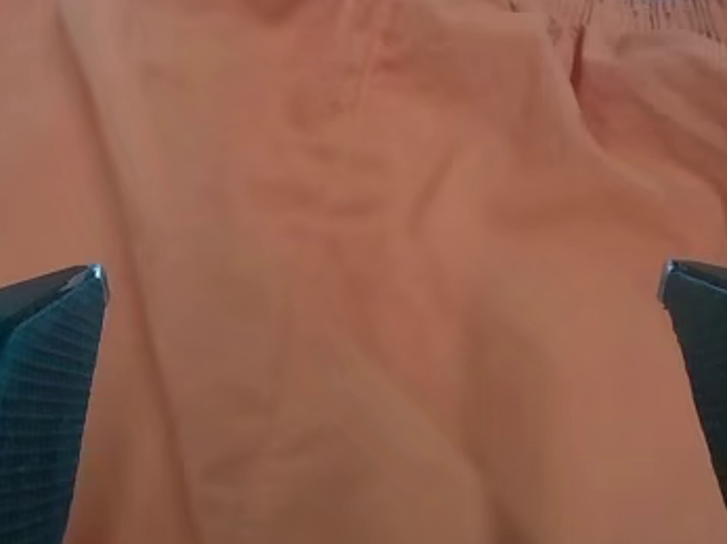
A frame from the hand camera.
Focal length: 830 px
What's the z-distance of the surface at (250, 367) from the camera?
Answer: Around 7.0 inches
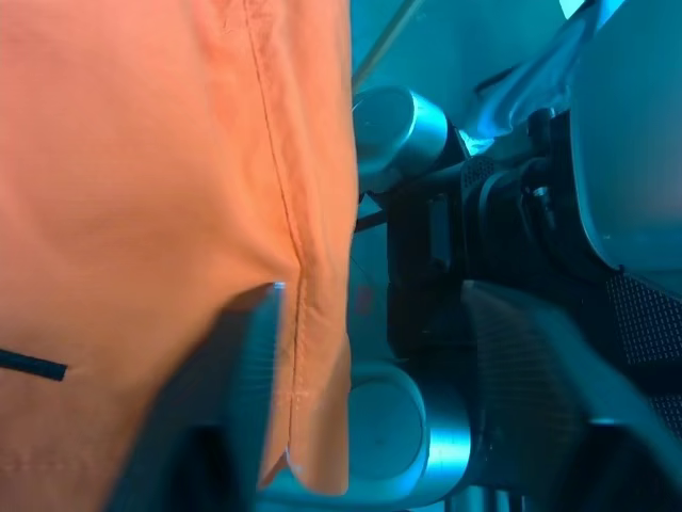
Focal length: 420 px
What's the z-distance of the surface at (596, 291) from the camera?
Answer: Around 6.4 inches
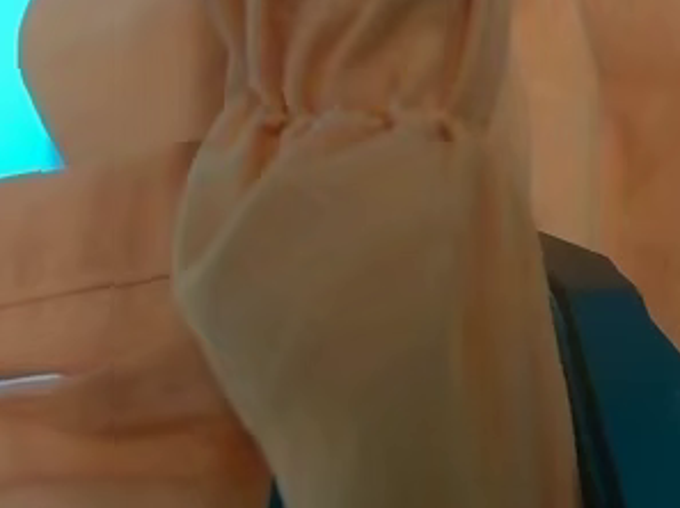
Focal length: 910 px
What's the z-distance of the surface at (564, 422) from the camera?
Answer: Around 2.6 inches
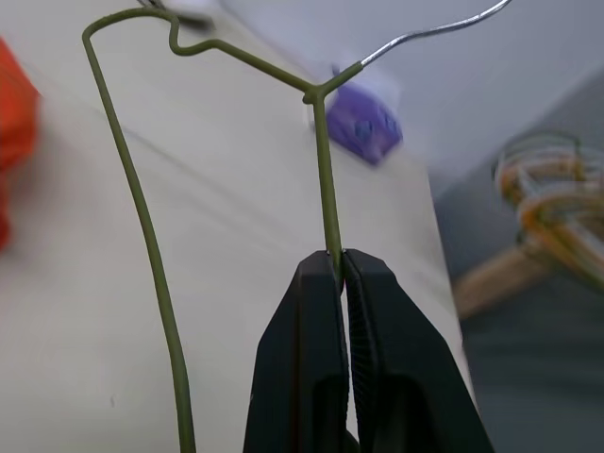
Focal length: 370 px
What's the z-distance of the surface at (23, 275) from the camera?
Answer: Around 7.6 inches
